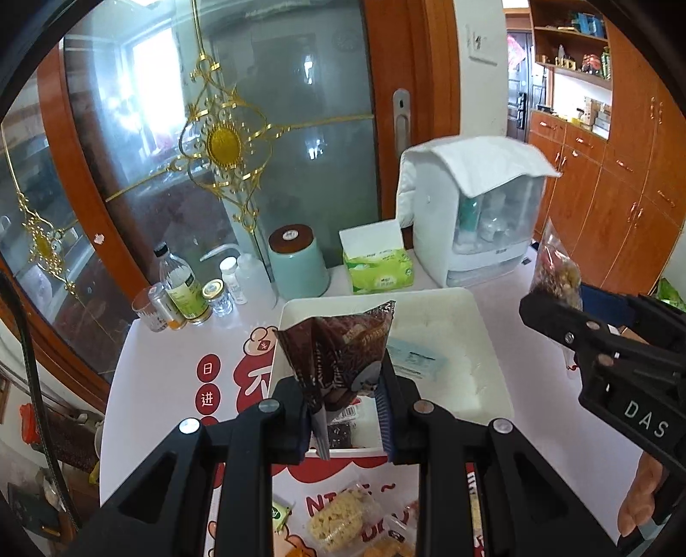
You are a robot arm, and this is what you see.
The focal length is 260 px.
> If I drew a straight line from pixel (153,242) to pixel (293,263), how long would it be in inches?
13.3 inches
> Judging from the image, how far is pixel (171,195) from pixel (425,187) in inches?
19.5 inches
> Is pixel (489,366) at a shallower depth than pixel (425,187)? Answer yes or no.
yes
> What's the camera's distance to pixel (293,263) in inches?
18.6 inches
